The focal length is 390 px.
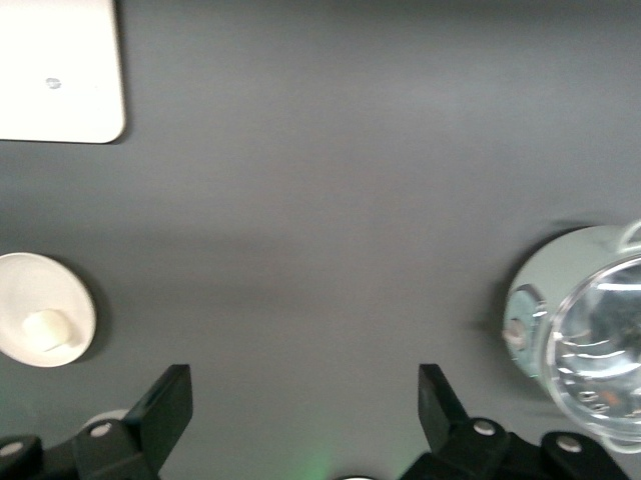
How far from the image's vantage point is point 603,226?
1.682 feet

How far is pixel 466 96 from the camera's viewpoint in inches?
20.02

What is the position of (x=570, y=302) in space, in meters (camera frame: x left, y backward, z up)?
(-0.283, -0.440, -0.070)

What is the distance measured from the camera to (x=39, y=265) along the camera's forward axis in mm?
612

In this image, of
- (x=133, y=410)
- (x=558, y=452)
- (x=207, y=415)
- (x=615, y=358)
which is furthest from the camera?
(x=207, y=415)

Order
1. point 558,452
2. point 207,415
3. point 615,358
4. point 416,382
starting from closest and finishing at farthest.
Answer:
1. point 558,452
2. point 615,358
3. point 416,382
4. point 207,415

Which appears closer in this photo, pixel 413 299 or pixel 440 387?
pixel 440 387

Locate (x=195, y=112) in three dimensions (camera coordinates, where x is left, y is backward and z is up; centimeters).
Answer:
(17.8, -54.0, 18.1)

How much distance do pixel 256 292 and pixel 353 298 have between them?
149 millimetres

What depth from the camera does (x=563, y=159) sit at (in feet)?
1.704

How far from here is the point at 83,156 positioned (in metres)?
0.569

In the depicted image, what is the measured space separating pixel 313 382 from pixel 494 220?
14.92 inches

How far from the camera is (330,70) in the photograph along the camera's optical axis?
51.3 centimetres

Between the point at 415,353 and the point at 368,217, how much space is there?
0.232m

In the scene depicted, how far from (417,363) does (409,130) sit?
0.359 meters

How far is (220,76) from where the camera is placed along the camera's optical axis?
1.724 ft

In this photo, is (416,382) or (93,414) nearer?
(416,382)

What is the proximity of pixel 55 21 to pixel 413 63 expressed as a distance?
0.485 m

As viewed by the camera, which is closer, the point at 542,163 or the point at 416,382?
the point at 542,163

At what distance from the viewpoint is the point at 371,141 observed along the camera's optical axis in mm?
532

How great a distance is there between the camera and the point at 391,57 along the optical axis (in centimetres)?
50.3

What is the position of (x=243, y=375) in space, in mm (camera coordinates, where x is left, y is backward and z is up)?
(132, -644, -224)

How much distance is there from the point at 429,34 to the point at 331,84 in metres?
0.139
